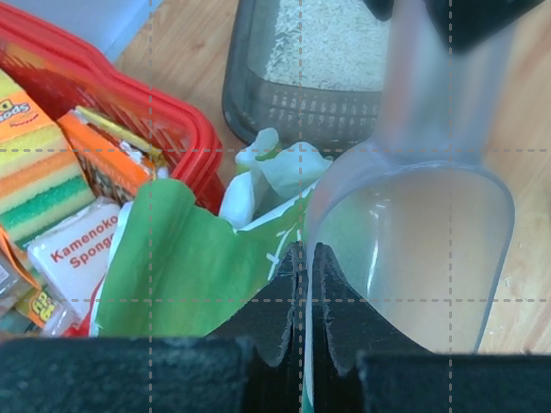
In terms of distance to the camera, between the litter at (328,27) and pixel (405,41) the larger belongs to the litter at (328,27).
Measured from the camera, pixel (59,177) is 38 cm away.
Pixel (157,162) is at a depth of 35 cm.
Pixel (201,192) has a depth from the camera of 28 cm.
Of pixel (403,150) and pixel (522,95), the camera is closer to pixel (403,150).
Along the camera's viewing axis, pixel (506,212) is 14 cm out.
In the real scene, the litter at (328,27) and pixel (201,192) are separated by 35 cm, point to point.
